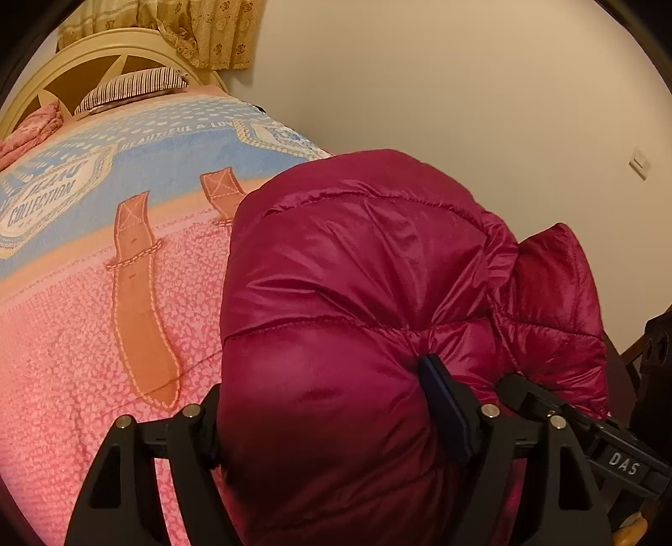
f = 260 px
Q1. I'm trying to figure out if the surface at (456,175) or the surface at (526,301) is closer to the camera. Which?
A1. The surface at (526,301)

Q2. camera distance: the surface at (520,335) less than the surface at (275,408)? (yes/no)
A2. No

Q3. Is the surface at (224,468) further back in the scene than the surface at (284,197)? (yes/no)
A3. No

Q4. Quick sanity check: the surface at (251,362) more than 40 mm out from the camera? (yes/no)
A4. Yes

